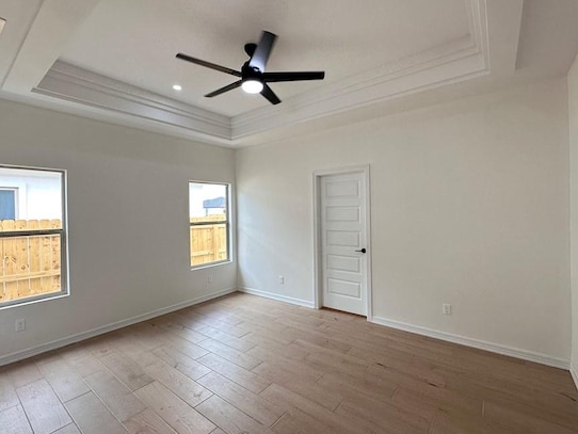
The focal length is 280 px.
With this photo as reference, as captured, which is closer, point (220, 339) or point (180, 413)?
point (180, 413)

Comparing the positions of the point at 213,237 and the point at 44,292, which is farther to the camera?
the point at 213,237

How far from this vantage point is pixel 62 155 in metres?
3.29

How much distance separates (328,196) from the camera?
4.28 m

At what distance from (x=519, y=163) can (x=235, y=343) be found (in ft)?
11.7

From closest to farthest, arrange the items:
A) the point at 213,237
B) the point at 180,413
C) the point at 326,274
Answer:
1. the point at 180,413
2. the point at 326,274
3. the point at 213,237

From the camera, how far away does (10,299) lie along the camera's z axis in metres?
3.02

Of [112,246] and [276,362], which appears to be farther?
[112,246]

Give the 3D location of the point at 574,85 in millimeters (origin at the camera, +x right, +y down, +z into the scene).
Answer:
(2401, -1106, 2347)

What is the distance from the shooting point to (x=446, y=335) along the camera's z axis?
10.7 feet

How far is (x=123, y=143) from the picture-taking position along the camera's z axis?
3794mm

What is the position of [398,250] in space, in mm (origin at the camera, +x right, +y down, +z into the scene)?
(1387, 416, 3574)

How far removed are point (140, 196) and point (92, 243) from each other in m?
0.85

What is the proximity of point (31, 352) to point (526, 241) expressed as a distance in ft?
17.3

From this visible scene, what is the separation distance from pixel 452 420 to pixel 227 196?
14.6 feet

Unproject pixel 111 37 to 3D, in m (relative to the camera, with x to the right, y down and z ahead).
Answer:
(-1.53, -1.54, 2.39)

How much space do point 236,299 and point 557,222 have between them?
4.34 metres

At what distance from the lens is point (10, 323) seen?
2939 millimetres

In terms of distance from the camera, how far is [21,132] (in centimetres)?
302

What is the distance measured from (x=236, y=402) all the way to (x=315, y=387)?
67 centimetres

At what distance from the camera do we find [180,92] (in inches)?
139

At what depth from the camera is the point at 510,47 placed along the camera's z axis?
2.10 meters

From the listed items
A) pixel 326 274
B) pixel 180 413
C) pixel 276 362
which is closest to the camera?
pixel 180 413
